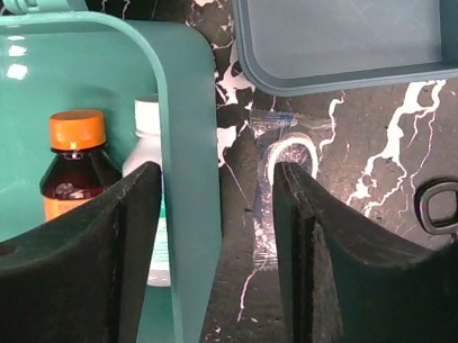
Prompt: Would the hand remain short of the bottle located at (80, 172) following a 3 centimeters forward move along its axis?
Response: yes

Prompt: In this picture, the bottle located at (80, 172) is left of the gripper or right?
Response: left

